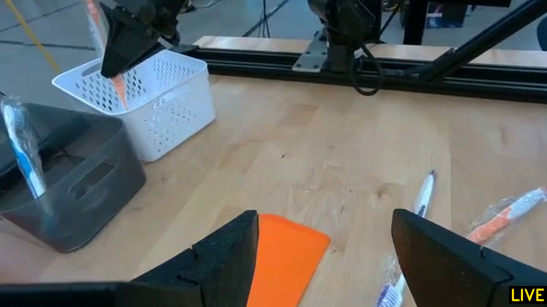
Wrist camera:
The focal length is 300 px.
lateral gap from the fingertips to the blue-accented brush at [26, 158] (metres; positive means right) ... -0.325
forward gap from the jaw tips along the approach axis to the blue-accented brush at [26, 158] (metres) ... 0.228
